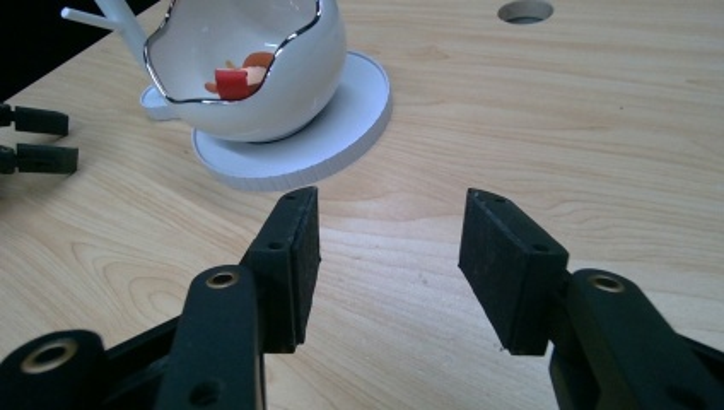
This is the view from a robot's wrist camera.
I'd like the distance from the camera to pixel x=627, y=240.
19.3 cm.

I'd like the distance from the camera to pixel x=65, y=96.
43.4 cm.

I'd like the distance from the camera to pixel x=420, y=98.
30.0 cm.

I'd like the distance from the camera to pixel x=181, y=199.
28.1 cm.

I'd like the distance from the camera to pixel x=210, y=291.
6.5 cm.

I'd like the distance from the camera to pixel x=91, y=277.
25.0 cm.

